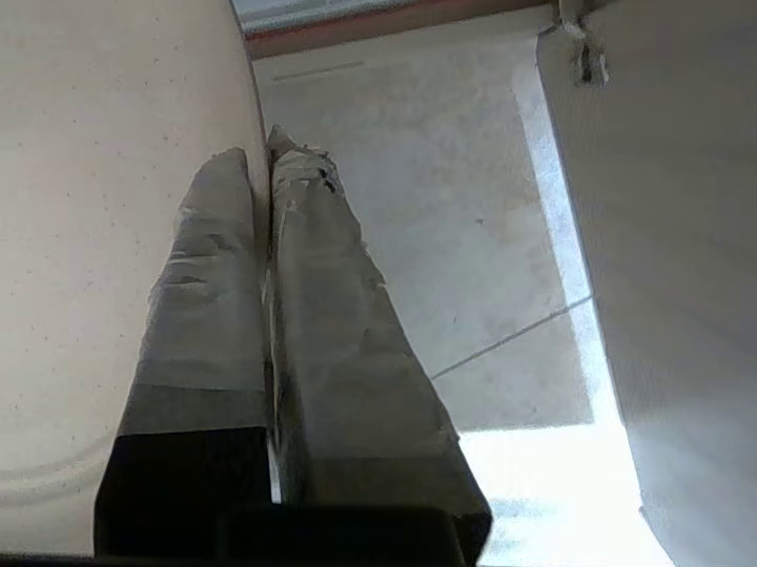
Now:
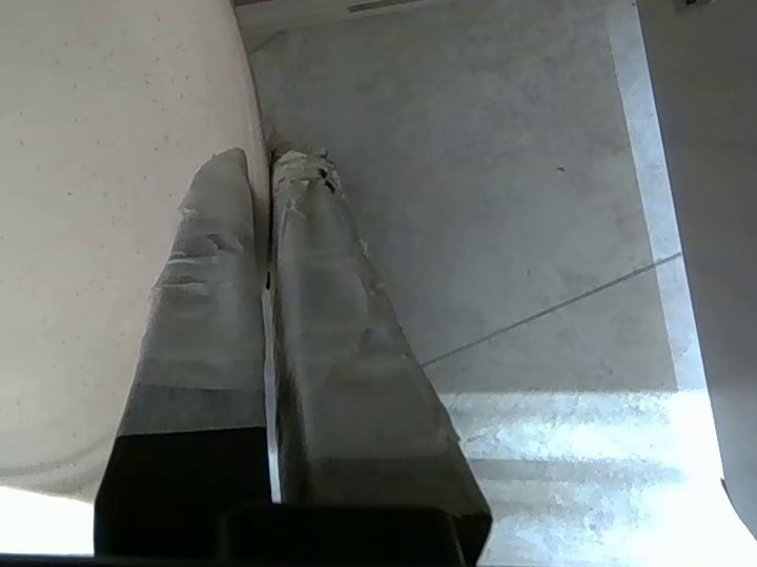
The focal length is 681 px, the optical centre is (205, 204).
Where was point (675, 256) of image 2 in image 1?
[586, 300]
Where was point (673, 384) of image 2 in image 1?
[590, 419]
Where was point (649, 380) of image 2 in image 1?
[569, 416]
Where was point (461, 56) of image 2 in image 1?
[381, 115]
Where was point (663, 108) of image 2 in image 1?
[568, 167]
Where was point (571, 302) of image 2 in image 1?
[495, 347]
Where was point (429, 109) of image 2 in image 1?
[354, 167]
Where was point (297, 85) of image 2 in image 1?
hidden
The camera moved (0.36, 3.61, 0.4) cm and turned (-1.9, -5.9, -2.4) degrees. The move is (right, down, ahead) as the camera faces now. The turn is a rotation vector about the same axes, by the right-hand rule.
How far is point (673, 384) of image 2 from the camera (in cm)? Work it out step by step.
Match in image 1: (590, 419)
Lens distortion: small
Corrected for the turn = (590, 419) rotated by (1.9, 5.9, 2.4) degrees = (674, 426)
Shift in y = 426 - 384 = 42 px
Pixels from centre = 426 - 204 = 222 px
Depth = (focal length * move down - pixels from centre * move ahead) / shift = (681 * 3.61 - 222 * 0.4) / 42 = (2458.41 - 88.8) / 42 = 2369.61 / 42 = 56.4 cm
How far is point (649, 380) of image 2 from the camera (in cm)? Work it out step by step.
Match in image 1: (569, 416)
Lens distortion: small
Corrected for the turn = (569, 416) rotated by (1.9, 5.9, 2.4) degrees = (651, 421)
Shift in y = 421 - 380 = 41 px
Pixels from centre = 421 - 204 = 217 px
Depth = (focal length * move down - pixels from centre * move ahead) / shift = (681 * 3.61 - 217 * 0.4) / 41 = (2458.41 - 86.8) / 41 = 2371.61 / 41 = 57.8 cm
